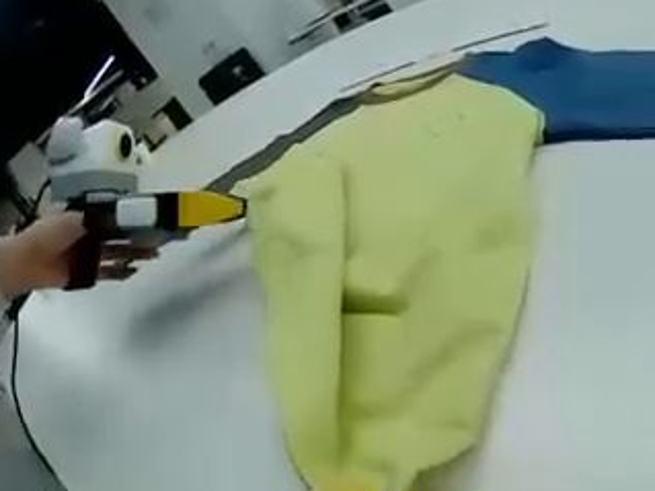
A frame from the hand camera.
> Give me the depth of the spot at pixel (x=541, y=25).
about 1.3 feet
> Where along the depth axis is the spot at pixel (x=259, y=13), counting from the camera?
about 8.6 feet
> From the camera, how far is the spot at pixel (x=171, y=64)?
about 9.7 feet
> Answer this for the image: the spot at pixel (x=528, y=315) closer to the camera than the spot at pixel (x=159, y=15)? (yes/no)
yes
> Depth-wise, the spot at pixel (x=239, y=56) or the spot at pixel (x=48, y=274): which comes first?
the spot at pixel (x=48, y=274)
